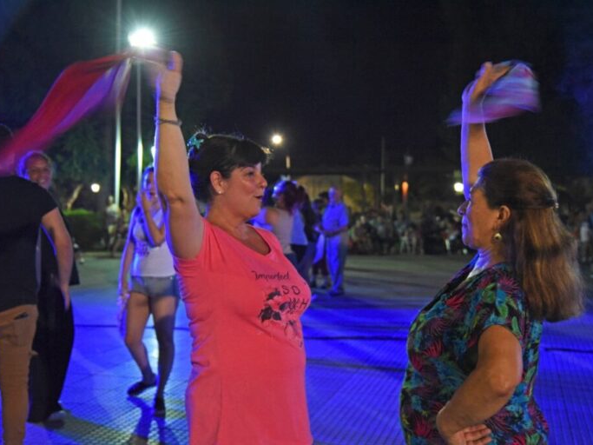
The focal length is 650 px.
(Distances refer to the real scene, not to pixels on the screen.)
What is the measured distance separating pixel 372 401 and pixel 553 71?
14.6 meters

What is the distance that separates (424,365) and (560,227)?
25.4 inches

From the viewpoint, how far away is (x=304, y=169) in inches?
1244

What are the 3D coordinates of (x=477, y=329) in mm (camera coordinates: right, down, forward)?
(550, 325, 1972)

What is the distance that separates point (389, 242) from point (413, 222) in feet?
7.08

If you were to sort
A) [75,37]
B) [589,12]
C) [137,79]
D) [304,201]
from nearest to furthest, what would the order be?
[304,201], [589,12], [137,79], [75,37]

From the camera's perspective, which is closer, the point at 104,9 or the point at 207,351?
the point at 207,351

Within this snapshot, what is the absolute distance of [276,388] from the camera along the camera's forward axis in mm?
2317

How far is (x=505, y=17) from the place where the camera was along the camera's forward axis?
17.6 metres

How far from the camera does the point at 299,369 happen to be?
8.06 feet

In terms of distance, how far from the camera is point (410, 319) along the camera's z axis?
9085 millimetres

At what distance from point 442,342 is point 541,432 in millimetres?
435

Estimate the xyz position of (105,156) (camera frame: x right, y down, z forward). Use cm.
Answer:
(-830, -289, 2864)

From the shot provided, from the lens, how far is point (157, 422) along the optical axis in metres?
4.84

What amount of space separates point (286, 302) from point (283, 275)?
11cm

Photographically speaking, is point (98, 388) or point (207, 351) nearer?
point (207, 351)

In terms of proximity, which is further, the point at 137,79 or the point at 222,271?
the point at 137,79

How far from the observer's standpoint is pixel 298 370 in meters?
2.44

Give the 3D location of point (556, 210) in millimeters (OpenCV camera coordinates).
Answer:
(886, -40, 2214)

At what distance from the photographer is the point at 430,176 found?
45369 millimetres

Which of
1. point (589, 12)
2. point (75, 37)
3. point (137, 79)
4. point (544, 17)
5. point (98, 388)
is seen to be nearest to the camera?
point (98, 388)

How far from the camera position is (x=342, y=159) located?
46.9 m

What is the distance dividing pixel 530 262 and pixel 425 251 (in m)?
20.9
